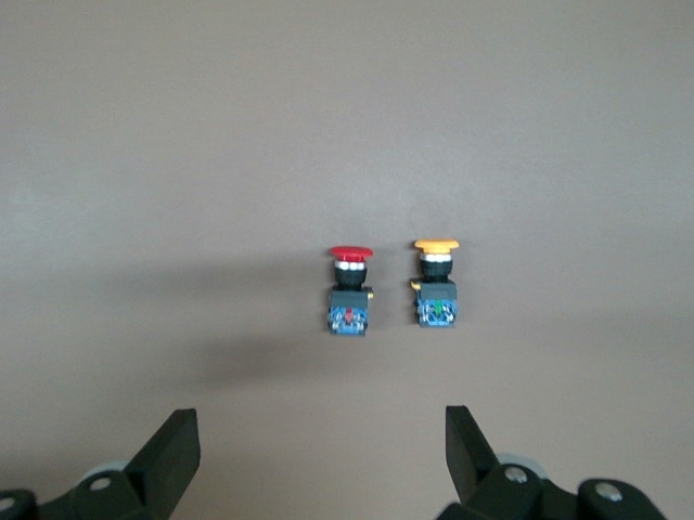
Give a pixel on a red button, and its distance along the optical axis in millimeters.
(349, 294), 365 mm
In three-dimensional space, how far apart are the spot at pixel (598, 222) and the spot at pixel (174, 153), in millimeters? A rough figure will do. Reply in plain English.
~399 mm
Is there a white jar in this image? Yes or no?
no
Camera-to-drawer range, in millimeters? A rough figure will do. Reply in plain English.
I can't tell, because I don't see any drawer.
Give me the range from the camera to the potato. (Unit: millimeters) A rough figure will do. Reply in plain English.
I don't see the potato anywhere in the frame.
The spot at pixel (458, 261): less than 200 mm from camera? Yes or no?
no
